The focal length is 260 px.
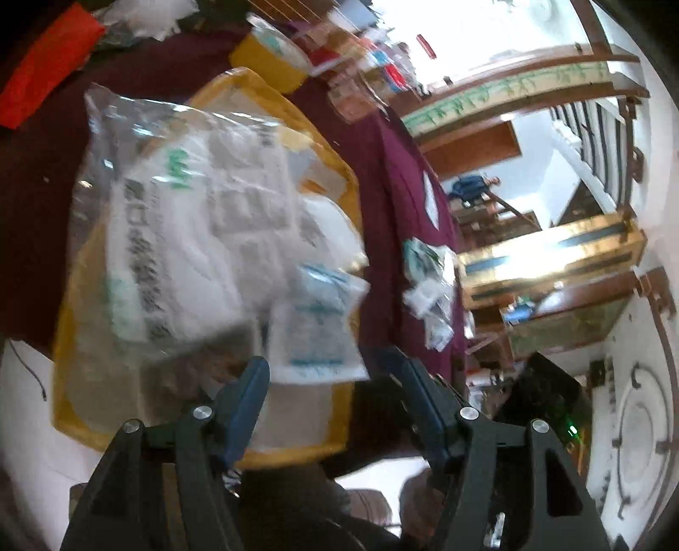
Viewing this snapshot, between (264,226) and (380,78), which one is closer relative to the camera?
(264,226)

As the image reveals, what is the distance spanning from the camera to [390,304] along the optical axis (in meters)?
0.359

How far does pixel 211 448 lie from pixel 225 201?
0.113m

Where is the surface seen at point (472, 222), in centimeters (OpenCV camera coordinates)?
(199.0, -101.7, 334.6)

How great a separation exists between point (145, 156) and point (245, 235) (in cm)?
7.0

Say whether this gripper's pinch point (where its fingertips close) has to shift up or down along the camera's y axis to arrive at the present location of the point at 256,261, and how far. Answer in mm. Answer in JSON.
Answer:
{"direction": "up", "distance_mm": 51}

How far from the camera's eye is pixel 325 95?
0.369 metres

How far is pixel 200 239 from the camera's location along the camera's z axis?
0.109 m

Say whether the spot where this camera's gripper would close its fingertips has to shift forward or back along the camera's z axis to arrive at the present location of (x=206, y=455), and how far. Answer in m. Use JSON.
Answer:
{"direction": "back", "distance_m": 0.074}

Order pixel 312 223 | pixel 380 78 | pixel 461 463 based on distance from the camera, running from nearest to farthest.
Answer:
pixel 461 463
pixel 312 223
pixel 380 78

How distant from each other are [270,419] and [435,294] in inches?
13.63

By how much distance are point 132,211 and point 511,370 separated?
15.220 feet

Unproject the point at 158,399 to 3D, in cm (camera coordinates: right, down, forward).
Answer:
(-8.1, 4.9, 9.1)

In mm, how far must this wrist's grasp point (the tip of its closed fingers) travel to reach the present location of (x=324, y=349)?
37

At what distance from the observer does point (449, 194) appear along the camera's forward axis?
3.076 metres

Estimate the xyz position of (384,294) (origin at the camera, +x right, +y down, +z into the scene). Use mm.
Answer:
(66, 4, 350)

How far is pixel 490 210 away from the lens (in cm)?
322.5

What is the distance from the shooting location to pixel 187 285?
101 millimetres

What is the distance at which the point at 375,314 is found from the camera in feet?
1.050

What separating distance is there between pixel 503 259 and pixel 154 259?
101.38 inches

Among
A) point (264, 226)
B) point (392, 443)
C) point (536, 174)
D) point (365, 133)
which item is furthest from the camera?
point (536, 174)

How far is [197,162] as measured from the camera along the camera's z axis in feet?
0.362

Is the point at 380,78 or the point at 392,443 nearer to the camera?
the point at 392,443

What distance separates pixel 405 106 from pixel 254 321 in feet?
4.612

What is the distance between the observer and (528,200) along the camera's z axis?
3.745 meters

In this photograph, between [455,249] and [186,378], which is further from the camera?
[455,249]

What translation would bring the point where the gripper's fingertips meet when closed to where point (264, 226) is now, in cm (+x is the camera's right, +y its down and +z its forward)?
(-4.0, -7.1, 0.9)
